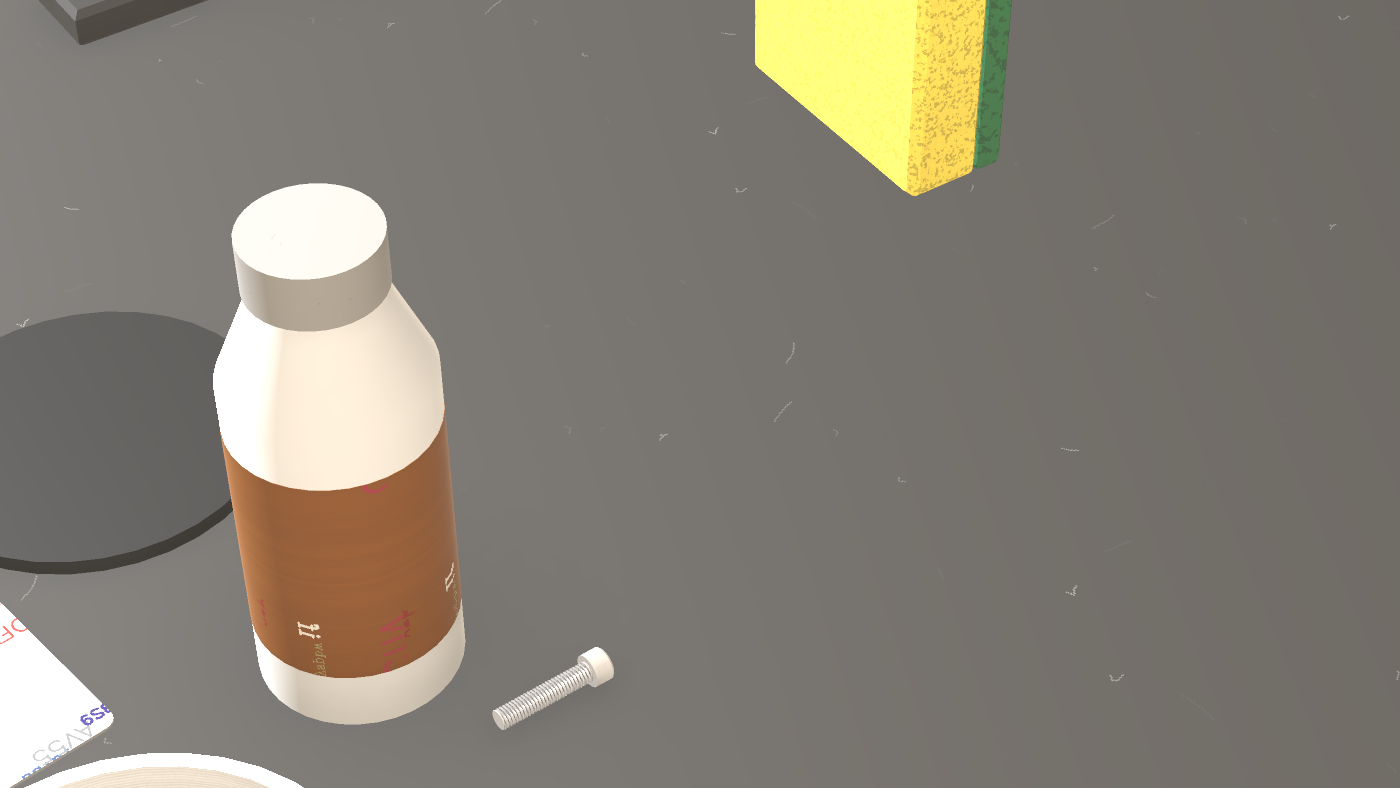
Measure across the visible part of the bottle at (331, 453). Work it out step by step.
Physical span ≈ 4.5 cm
Endpoints: (226, 467), (447, 439)
Span in the image = √((447 − 226)² + (467 − 439)²) = 223 px
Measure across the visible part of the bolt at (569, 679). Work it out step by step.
Physical span ≈ 2.9 cm
Endpoints: (494, 717), (610, 659)
Span in the image = √((610 − 494)² + (717 − 659)²) = 130 px
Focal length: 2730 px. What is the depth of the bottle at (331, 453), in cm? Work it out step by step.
Depth = focal length × physical span / span in the image = 2730 × 4.5 / 223 = 55.1 cm
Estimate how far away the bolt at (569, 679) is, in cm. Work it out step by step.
Depth = focal length × physical span / span in the image = 2730 × 2.9 / 130 = 60.9 cm
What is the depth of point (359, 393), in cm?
53.5
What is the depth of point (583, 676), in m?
0.594
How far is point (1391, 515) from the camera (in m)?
0.638
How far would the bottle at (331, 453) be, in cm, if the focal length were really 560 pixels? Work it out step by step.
Depth = focal length × physical span / span in the image = 560 × 4.5 / 223 = 11.3 cm
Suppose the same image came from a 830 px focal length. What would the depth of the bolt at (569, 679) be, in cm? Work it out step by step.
Depth = focal length × physical span / span in the image = 830 × 2.9 / 130 = 18.5 cm
